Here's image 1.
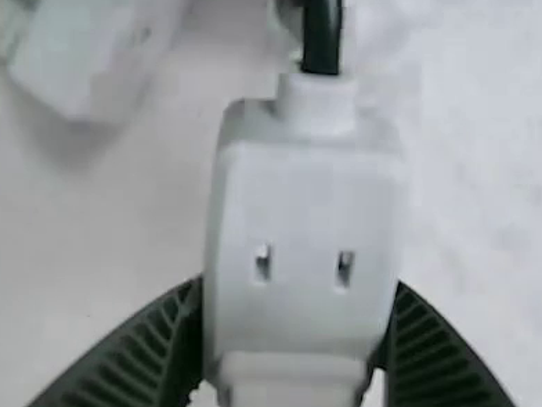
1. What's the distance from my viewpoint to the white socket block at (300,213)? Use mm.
roughly 102 millimetres
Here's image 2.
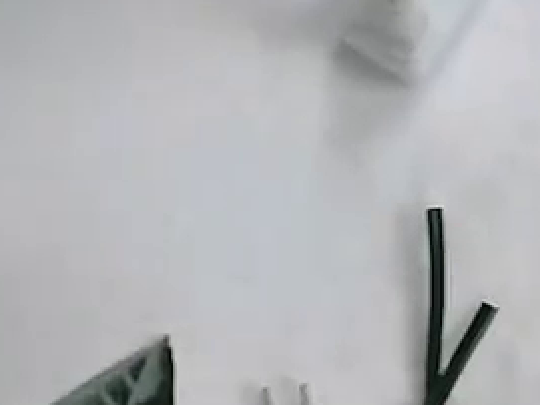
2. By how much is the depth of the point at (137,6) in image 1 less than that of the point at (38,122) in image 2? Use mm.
159 millimetres
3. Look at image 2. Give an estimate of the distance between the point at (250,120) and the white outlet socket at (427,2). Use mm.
roughly 66 millimetres
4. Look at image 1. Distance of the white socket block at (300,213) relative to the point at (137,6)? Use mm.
roughly 74 millimetres
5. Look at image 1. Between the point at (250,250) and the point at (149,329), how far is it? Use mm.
roughly 24 millimetres
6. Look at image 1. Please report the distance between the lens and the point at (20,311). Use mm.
roughly 192 millimetres
